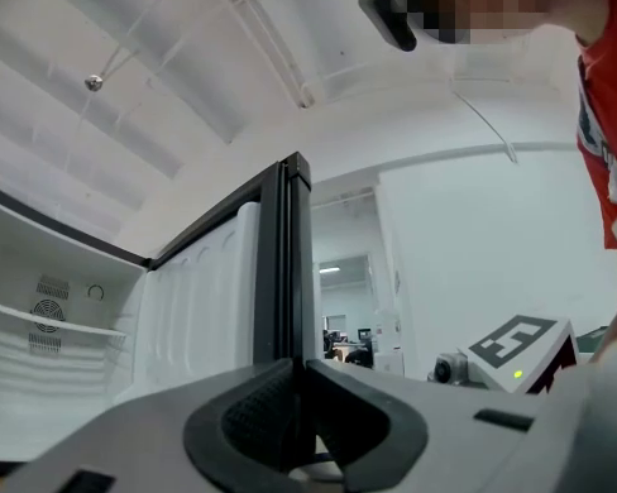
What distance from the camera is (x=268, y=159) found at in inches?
76.48

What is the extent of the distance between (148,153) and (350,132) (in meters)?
3.360

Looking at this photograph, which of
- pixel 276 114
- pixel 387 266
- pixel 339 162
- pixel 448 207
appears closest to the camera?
pixel 448 207

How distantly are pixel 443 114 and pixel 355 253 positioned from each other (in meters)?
2.445

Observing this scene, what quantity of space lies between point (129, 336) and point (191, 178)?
306.0 cm

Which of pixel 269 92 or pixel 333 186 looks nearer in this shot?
pixel 333 186

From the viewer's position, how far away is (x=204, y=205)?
216.5cm

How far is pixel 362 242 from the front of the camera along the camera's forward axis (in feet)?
11.221

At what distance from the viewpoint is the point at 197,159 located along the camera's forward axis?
2.888m

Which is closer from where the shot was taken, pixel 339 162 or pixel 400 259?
pixel 400 259

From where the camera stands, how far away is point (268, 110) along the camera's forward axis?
2.304m

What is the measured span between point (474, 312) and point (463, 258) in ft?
1.049

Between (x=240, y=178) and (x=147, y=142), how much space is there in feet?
7.315

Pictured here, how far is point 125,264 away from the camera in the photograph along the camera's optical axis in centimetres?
33.9

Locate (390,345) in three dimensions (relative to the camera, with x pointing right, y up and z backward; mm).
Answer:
(911, -1072, -1843)

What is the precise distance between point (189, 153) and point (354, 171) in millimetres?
2977

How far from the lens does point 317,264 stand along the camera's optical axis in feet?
11.864

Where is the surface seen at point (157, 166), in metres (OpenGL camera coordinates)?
(-2.685, 1.528, -2.807)

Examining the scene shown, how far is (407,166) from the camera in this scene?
1320 millimetres

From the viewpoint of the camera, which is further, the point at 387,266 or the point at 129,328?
the point at 387,266

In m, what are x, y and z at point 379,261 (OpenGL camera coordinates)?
(1.213, -0.232, -3.141)

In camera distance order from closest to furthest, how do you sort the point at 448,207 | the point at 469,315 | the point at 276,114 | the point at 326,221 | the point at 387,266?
the point at 469,315, the point at 448,207, the point at 276,114, the point at 387,266, the point at 326,221

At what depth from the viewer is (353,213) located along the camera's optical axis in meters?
3.685
